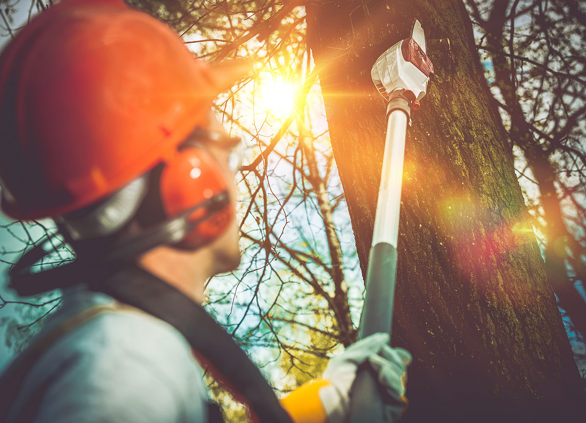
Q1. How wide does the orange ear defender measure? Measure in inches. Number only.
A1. 3.3

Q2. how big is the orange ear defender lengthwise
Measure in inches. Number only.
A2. 4.7

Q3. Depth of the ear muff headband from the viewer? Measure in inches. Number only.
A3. 17.0

